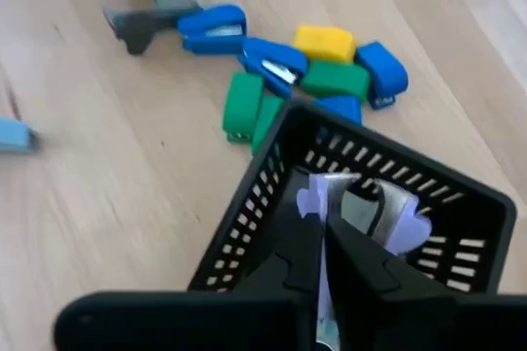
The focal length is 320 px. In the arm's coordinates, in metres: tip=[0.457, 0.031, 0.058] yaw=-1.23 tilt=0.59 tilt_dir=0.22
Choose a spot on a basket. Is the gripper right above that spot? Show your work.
Basket: pixel (314, 142)
Going straight down, the gripper lands at: (304, 236)
Gap right in the picture ≈ 0.001 m
Gap up in the picture ≈ 0.045 m
Picture right, in the arm's axes = (cos(yaw), sin(yaw)) = (cos(-1.23), sin(-1.23)) = (0.334, -0.942)
Picture up, in the arm's axes = (-sin(yaw), cos(yaw)) = (0.942, 0.334)
Move = gap right × picture right + gap up × picture up = 0.001 × (0.334, -0.942) + 0.045 × (0.942, 0.334) = (0.043, 0.014) m
New position = tip + move = (0.457, 0.031) + (0.043, 0.014) = (0.500, 0.045) m
Distance to move = √(0.043² + 0.014²) = 0.045 m
Lined up (within 0.02 m)? 0.045 ≥ 0.02, so no
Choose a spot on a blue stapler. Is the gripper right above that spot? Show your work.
Blue stapler: pixel (213, 29)
Going straight down, the gripper lands at: (304, 236)
Gap right in the picture ≈ -0.055 m
Gap up in the picture ≈ 0.116 m
Picture right, in the arm's axes = (cos(yaw), sin(yaw)) = (cos(-1.23), sin(-1.23)) = (0.334, -0.942)
Picture up, in the arm's axes = (-sin(yaw), cos(yaw)) = (0.942, 0.334)
Move = gap right × picture right + gap up × picture up = -0.055 × (0.334, -0.942) + 0.116 × (0.942, 0.334) = (0.091, 0.091) m
New position = tip + move = (0.457, 0.031) + (0.091, 0.091) = (0.548, 0.122) m
Distance to move = √(0.091² + 0.091²) = 0.129 m
Lined up (within 0.02 m)? 0.129 ≥ 0.02, so no
